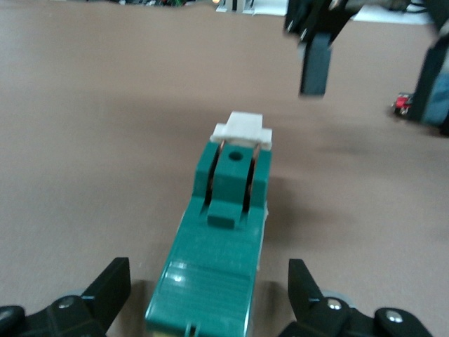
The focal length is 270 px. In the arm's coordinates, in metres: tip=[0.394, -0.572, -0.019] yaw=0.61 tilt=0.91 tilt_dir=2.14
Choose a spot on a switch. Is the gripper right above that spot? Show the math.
Switch: at (221, 239)
Where the gripper would land: (209, 274)
Offset right in the image ~ 0.007 m
Offset up in the image ~ -0.001 m
Image right, in the arm's axes = (cos(yaw), sin(yaw)) = (cos(0.61), sin(0.61)) = (0.820, 0.573)
Image up, in the arm's axes = (-sin(yaw), cos(yaw)) = (-0.573, 0.820)
Move = offset right * image right + offset up * image up = 0.007 * (0.820, 0.573) + (-0.001) * (-0.573, 0.820) = (0.006, 0.003) m
Goal = tip + move = (0.394, -0.572) + (0.006, 0.003) = (0.400, -0.569) m
Distance to move = sqrt(0.006**2 + 0.003**2) = 0.007 m
Lined up (within 0.02 m)? 0.007 < 0.02, so yes
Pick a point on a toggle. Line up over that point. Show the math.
Toggle: at (243, 129)
Where the gripper would land: (209, 274)
Offset right in the image ~ 0.021 m
Offset up in the image ~ 0.072 m
Image right, in the arm's axes = (cos(yaw), sin(yaw)) = (cos(0.61), sin(0.61)) = (0.820, 0.573)
Image up, in the arm's axes = (-sin(yaw), cos(yaw)) = (-0.573, 0.820)
Move = offset right * image right + offset up * image up = 0.021 * (0.820, 0.573) + 0.072 * (-0.573, 0.820) = (-0.024, 0.071) m
Goal = tip + move = (0.394, -0.572) + (-0.024, 0.071) = (0.370, -0.501) m
Distance to move = sqrt((-0.024)**2 + 0.071**2) = 0.075 m
Lined up already (within 0.02 m)? 0.075 >= 0.02, so no
